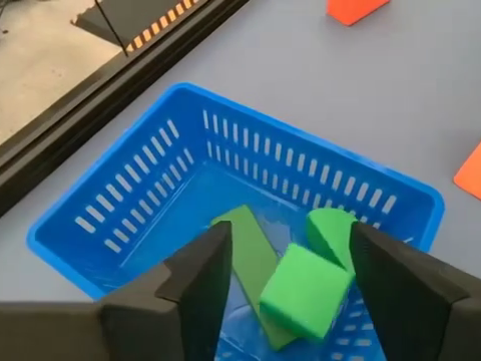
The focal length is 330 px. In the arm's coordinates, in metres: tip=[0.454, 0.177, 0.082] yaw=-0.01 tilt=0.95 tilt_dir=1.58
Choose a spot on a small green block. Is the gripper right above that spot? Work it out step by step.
Small green block: at (307, 286)
Spot straight below the gripper: (287, 279)
Error right in the image ≈ 0.008 m
Error up in the image ≈ -0.003 m
Image right, in the arm's axes = (cos(yaw), sin(yaw)) = (cos(-0.01), sin(-0.01)) = (1.000, -0.010)
Image up, in the arm's axes = (-sin(yaw), cos(yaw)) = (0.010, 1.000)
Move = error right × image right + error up × image up = 0.008 × (1.000, -0.010) + (-0.003) × (0.010, 1.000) = (0.008, -0.003) m
New position = tip + move = (0.454, 0.177) + (0.008, -0.003) = (0.462, 0.174) m
Length of the move = √(0.008² + (-0.003)²) = 0.009 m
Lined up (within 0.02 m)? 0.009 < 0.02, so yes
